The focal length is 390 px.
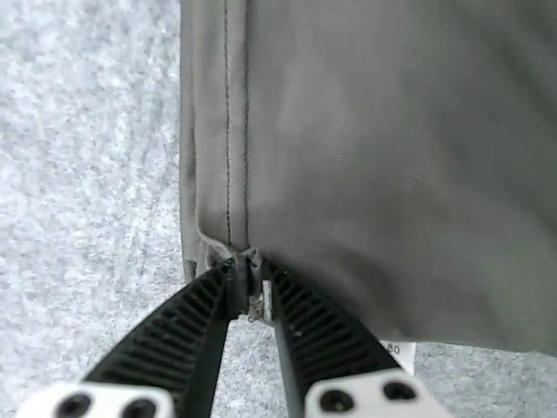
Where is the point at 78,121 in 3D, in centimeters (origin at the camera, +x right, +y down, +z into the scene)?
(-6.9, -3.0, 14.6)

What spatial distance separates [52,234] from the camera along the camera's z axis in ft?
0.54

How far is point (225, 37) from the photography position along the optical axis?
12.9 centimetres

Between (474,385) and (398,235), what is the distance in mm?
101

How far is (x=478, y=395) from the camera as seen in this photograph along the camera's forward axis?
0.19 meters

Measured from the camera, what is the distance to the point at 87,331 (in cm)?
18.1

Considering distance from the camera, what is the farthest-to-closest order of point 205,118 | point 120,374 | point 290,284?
point 205,118 → point 290,284 → point 120,374

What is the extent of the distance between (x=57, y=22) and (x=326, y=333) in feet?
0.43

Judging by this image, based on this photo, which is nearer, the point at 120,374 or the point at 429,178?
the point at 120,374

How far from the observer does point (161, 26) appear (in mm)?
134

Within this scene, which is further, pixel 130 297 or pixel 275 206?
pixel 130 297

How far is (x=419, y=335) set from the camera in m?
0.15

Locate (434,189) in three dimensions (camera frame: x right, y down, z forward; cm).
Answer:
(5.9, -0.5, 14.2)

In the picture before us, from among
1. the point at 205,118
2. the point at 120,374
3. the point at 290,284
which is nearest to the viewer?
the point at 120,374

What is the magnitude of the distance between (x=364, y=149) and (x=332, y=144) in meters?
0.01

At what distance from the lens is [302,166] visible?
0.14 m

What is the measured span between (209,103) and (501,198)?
10.8 centimetres

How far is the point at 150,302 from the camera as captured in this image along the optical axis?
175mm

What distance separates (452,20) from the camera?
0.12 m

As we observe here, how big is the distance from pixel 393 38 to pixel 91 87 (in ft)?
0.34

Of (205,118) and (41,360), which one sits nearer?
(205,118)

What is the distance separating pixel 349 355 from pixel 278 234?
0.223 feet

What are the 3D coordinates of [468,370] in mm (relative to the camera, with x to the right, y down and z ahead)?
(95, 78, 188)
